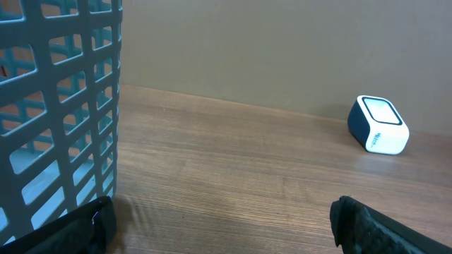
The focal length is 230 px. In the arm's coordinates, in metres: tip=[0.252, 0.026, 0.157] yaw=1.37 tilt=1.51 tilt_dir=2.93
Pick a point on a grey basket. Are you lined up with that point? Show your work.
Grey basket: at (57, 137)
Going straight down, the gripper lands: below the picture
Offset right in the picture: about -0.100 m
Offset up in the picture: about 0.048 m
Picture right, in the arm's axes = (cos(yaw), sin(yaw)) = (cos(1.37), sin(1.37)) = (0.199, 0.980)
Picture up, in the arm's axes = (-sin(yaw), cos(yaw)) = (-0.980, 0.199)
Move = offset right * picture right + offset up * picture up = -0.100 * (0.199, 0.980) + 0.048 * (-0.980, 0.199) = (-0.067, -0.088) m
Goal = tip + move = (0.252, 0.026) + (-0.067, -0.088) = (0.185, -0.062) m
Length of the move = sqrt((-0.067)^2 + (-0.088)^2) = 0.111 m
Lined up (within 0.02 m)? 0.111 >= 0.02, so no
